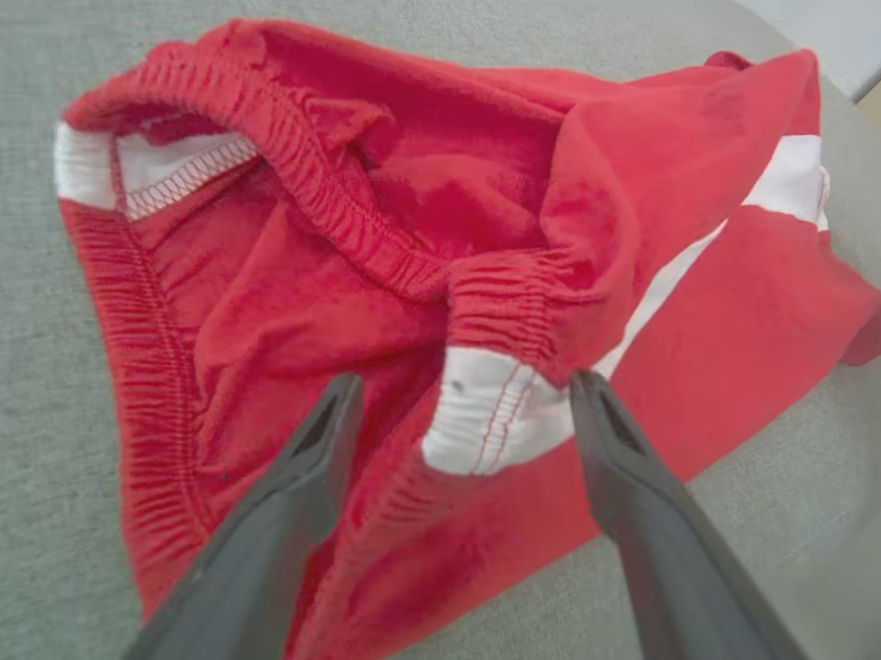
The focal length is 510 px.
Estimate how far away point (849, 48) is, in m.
0.962
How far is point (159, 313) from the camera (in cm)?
12.9
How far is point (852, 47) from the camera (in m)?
0.964
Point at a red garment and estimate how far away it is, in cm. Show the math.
Location: (461, 232)
Opposite edges: (387, 50), (553, 560)
Apparent span = √((553 − 387)² + (560 − 50)²) = 536 px
True span ≈ 16.1 cm
Depth = focal length × true span ÷ apparent span = 510 × 16.1 ÷ 536 = 15.3 cm
